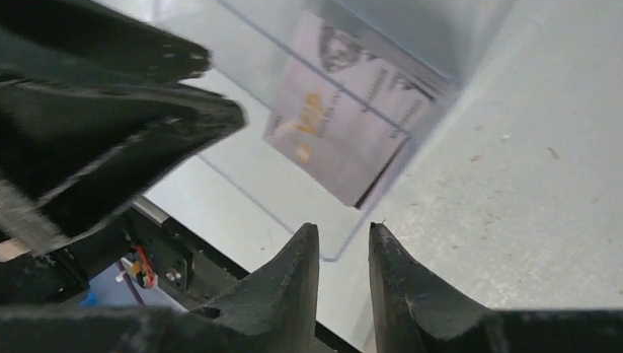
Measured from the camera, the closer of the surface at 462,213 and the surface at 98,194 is the surface at 98,194.
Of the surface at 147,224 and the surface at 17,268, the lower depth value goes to the surface at 17,268.
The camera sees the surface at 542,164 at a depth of 8.0 inches.
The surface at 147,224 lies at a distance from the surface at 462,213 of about 12.9 inches.
